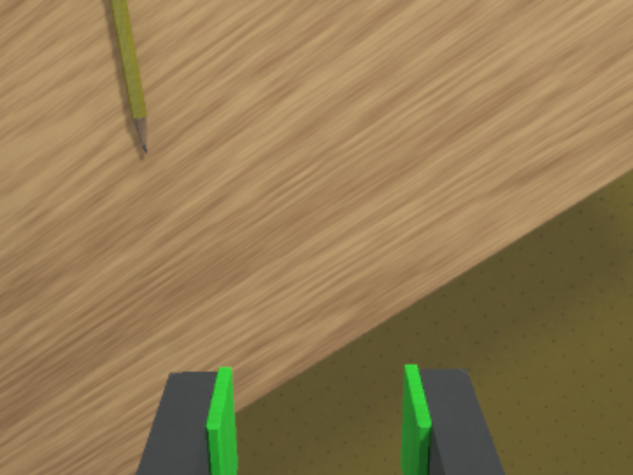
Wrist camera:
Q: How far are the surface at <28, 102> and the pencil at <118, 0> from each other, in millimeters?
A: 71 mm
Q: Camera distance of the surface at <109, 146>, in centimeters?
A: 35.6 cm
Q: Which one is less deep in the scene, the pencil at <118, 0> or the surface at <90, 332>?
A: The pencil at <118, 0>
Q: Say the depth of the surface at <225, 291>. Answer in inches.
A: 15.3 in
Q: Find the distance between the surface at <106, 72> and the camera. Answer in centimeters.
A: 34.3 cm
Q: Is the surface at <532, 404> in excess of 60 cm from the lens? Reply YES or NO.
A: YES
